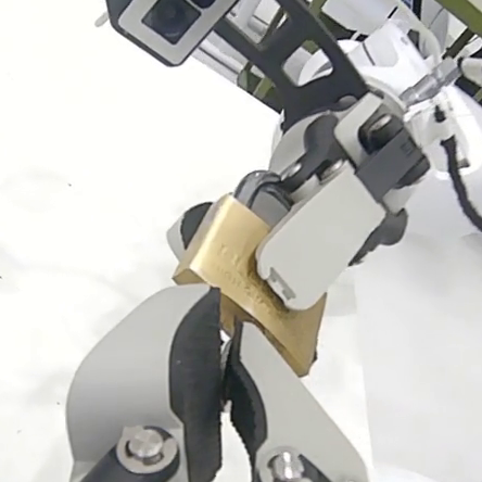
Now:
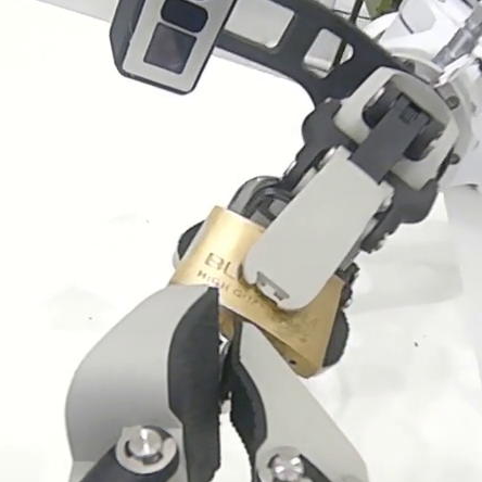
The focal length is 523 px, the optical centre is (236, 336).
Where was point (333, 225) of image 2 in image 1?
[338, 236]
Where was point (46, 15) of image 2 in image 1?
out of view
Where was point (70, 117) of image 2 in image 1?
out of view
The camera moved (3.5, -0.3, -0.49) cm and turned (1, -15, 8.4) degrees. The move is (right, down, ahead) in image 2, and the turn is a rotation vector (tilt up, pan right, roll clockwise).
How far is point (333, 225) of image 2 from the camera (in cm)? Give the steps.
Match in image 1: (338, 236)
Lens distortion: small
Without the rotation = (338, 236) rotated by (-1, 15, -8.4) degrees = (473, 212)
Parallax in x = 473 - 333 = 140 px
Pixels from centre = 473 - 236 = 237 px
Depth = (focal length * move right - pixels from centre * move ahead) / parallax = (523 * 3.5 - 237 * (-0.49)) / 140 = (1830.5 - (-116.13)) / 140 = 1946.63 / 140 = 13.9 cm
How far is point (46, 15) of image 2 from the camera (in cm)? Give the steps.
Match in image 1: out of view, so can't triangulate
Depth by eye: about 58.3 cm
